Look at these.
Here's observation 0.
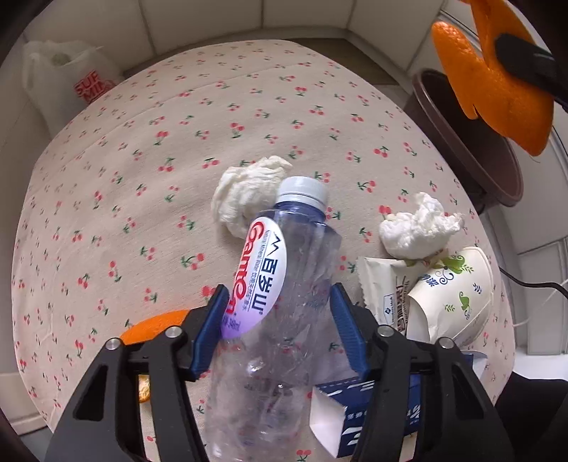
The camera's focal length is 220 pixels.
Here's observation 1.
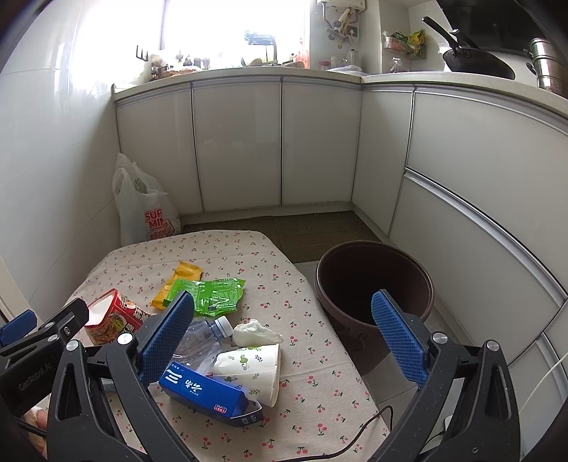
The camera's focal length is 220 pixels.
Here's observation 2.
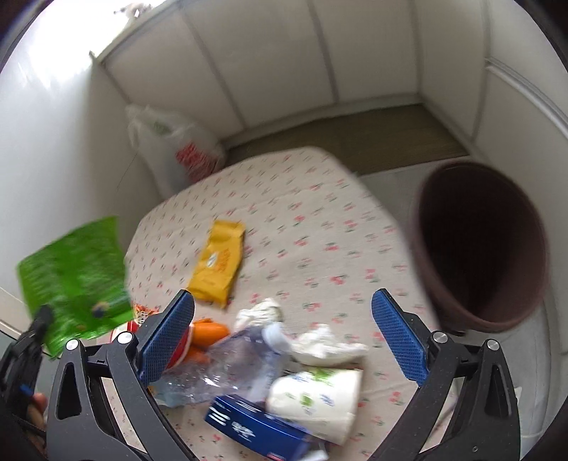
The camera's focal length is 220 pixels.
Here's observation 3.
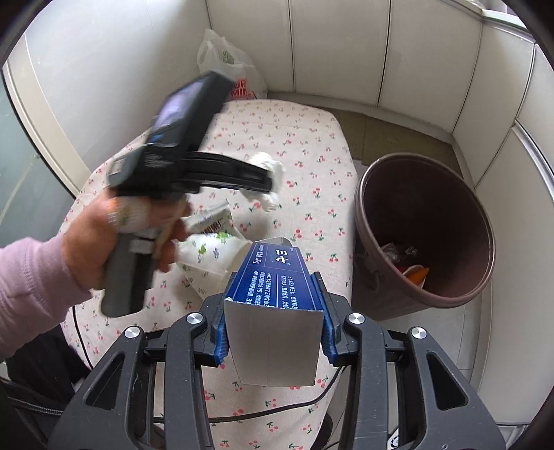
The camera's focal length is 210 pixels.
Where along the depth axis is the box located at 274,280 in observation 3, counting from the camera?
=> Along the camera's viewing axis, the box located at 274,280 in observation 3 is 9.9 cm out.
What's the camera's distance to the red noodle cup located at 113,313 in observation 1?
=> In camera coordinates, the red noodle cup located at 113,313 in observation 1 has a depth of 22.4 cm.
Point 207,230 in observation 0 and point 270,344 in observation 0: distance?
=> The distance of point 207,230 in observation 0 from point 270,344 in observation 0 is about 9.4 cm.
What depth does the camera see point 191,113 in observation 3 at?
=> The z-distance from the camera to point 191,113 in observation 3 is 12.5 cm.
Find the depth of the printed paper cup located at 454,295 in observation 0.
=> The depth at the printed paper cup located at 454,295 in observation 0 is 10.1 cm.
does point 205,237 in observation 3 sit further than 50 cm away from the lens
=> No.
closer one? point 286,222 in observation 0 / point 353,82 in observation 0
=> Comparing point 286,222 in observation 0 with point 353,82 in observation 0, the nearer to the camera is point 286,222 in observation 0.
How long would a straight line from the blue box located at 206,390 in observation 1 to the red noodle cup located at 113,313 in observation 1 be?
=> The direct distance between the blue box located at 206,390 in observation 1 and the red noodle cup located at 113,313 in observation 1 works out to 16.9 cm.
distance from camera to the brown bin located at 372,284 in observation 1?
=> The brown bin located at 372,284 in observation 1 is at a depth of 53.0 cm.
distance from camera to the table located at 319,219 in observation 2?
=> The table located at 319,219 in observation 2 appears at a camera distance of 30.3 cm.
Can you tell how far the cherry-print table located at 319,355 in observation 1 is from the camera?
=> The range from the camera to the cherry-print table located at 319,355 in observation 1 is 29.3 cm.
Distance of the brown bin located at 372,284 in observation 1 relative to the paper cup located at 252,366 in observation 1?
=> The real-world distance between the paper cup located at 252,366 in observation 1 and the brown bin located at 372,284 in observation 1 is approximately 40.7 cm.
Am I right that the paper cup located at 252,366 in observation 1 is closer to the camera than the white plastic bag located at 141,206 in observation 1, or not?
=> Yes.
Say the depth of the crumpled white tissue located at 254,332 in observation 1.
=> The depth at the crumpled white tissue located at 254,332 in observation 1 is 27.5 cm.
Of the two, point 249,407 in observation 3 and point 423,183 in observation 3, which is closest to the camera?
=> Of point 249,407 in observation 3 and point 423,183 in observation 3, the lower depth value goes to point 249,407 in observation 3.
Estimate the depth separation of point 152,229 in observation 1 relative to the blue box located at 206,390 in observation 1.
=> With the blue box located at 206,390 in observation 1 set to zero depth, point 152,229 in observation 1 sits at 62.8 cm.
